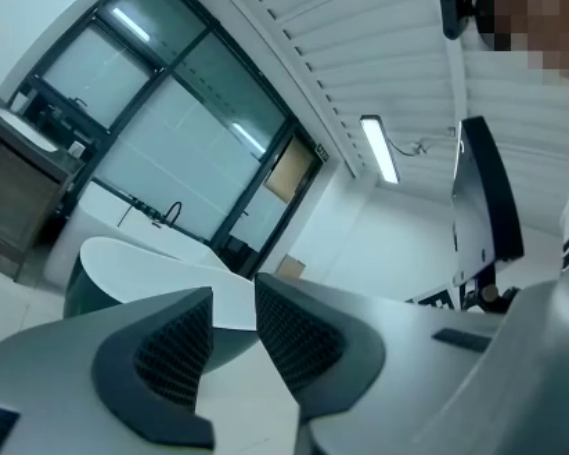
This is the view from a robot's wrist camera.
Question: Identify whichever of the point at (292, 126) and the point at (103, 103) lies farther from the camera.
Answer: the point at (292, 126)

Question: Could you check which is nearer to the camera, the point at (345, 246) or the point at (80, 85)?
Answer: the point at (80, 85)

Question: What's the distance from my viewpoint to the point at (242, 57)? Answer in m. Roughly is fine.
Answer: 1.8 metres

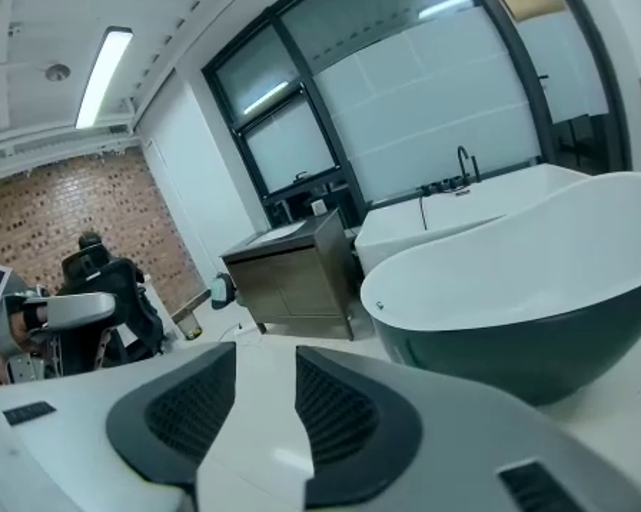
Question: Identify whichever of the point at (173, 273) and the point at (69, 193) lies farther from the camera.
Answer: the point at (173, 273)

Question: Could you check which is nearer to the camera, the point at (191, 152) or the point at (148, 355)?
Answer: the point at (148, 355)

Question: What's the distance from my viewpoint to the point at (275, 152)? Answer in m. Roughly is fine.
Answer: 1.9 metres

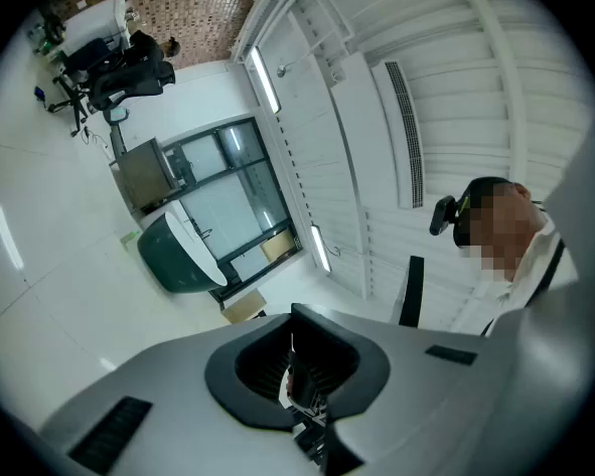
Question: Identify whichever of the point at (369, 146) and the point at (382, 294) lies farther from the camera.
Answer: the point at (382, 294)

Question: Could you check which is nearer to the camera, the point at (263, 104) or the point at (287, 307)?
Answer: the point at (263, 104)

Question: What's the distance from my viewpoint to the point at (291, 160)? Answer in m. Roughly is fine.
Answer: 2.9 metres

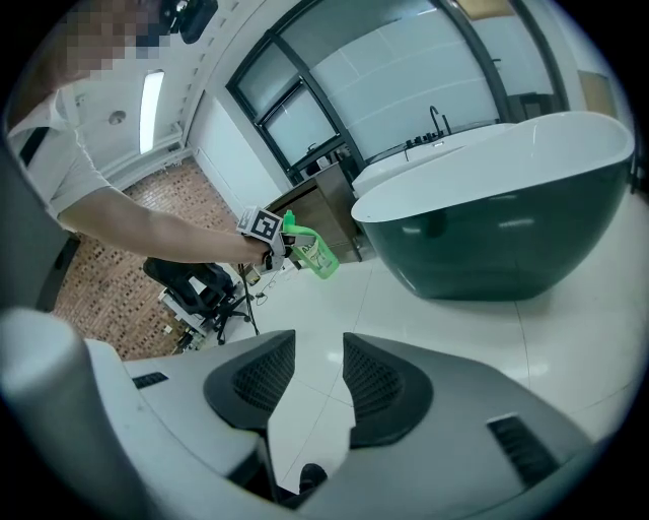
Question: Identify whichever of the point at (199, 190) and the point at (332, 160) lies farther from the camera.
Answer: the point at (199, 190)

Question: Could you check which is nearer to the camera, the point at (348, 170) or the point at (301, 379)?
Answer: the point at (301, 379)

Question: What's the distance from my viewpoint to the point at (415, 335)? Answer in m. Roughly is fine.
Answer: 0.6 metres

